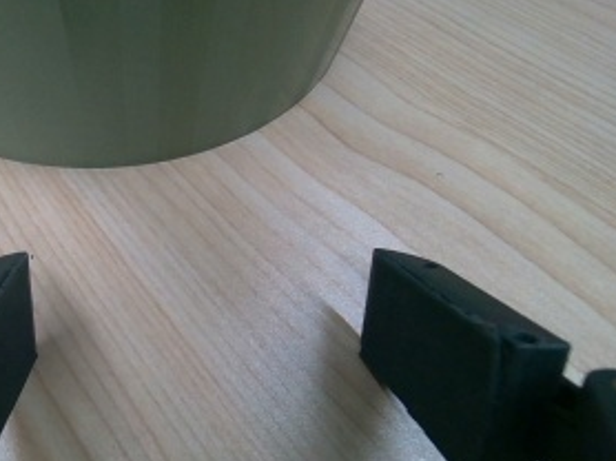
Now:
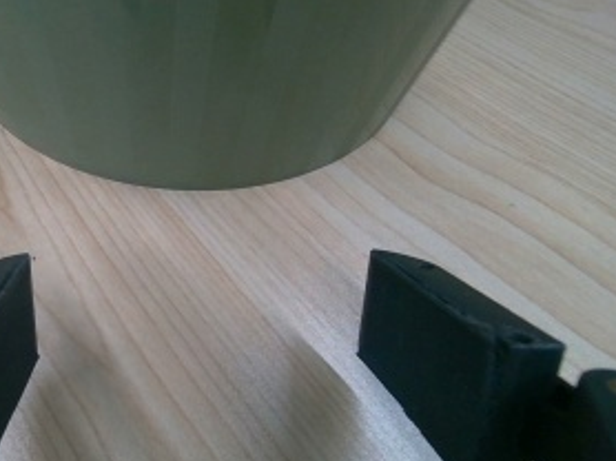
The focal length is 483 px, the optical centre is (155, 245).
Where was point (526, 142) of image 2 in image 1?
[462, 106]
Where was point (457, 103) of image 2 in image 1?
[392, 64]
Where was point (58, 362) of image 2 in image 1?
out of view
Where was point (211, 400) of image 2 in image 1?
[91, 394]
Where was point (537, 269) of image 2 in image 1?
[460, 243]
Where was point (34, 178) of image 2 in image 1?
out of view
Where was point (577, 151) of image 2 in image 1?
[516, 114]
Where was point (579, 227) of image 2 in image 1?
[510, 196]
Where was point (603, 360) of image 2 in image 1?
hidden
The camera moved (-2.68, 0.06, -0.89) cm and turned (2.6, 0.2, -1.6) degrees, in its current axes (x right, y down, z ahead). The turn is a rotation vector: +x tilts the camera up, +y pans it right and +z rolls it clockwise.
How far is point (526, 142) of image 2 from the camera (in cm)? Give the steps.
In image 1: (462, 106)
Lens distortion: small
Without the rotation = (462, 106) rotated by (-2.6, -0.2, 1.6) degrees = (460, 138)
Parallax in x = 460 - 526 = -66 px
Pixels from centre = 460 - 155 = 305 px
Depth = (focal length * move right - pixels from centre * move ahead) / parallax = (483 * (-2.68) - 305 * (-0.89)) / (-66) = (-1294.44 - (-271.45)) / (-66) = -1022.99 / (-66) = 15.5 cm
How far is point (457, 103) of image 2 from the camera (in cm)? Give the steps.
In image 1: (392, 64)
Lens distortion: small
Without the rotation = (392, 64) rotated by (-2.6, -0.2, 1.6) degrees = (391, 95)
Parallax in x = 391 - 457 = -66 px
Pixels from centre = 391 - 155 = 236 px
Depth = (focal length * move right - pixels from centre * move ahead) / parallax = (483 * (-2.68) - 236 * (-0.89)) / (-66) = (-1294.44 - (-210.04)) / (-66) = -1084.4 / (-66) = 16.4 cm
